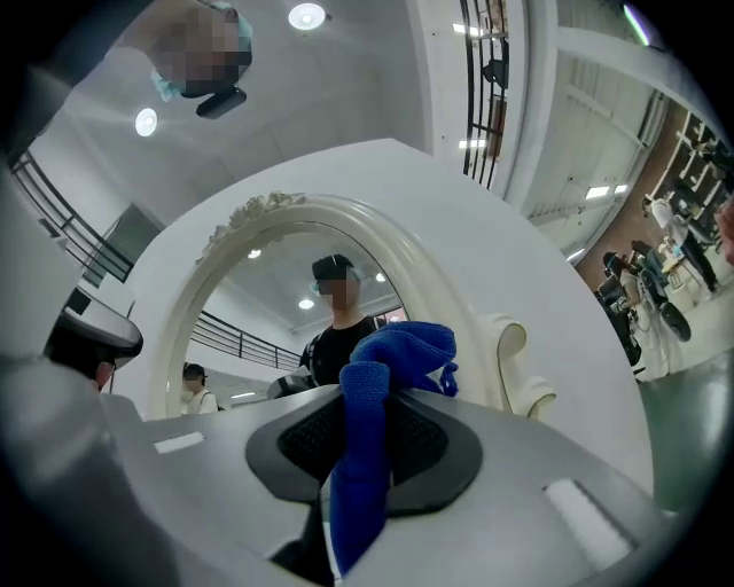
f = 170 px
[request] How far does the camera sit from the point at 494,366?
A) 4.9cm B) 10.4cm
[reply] B
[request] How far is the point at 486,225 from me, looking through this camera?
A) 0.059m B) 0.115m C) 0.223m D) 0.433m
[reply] C
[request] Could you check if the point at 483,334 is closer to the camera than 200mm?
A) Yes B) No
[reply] A
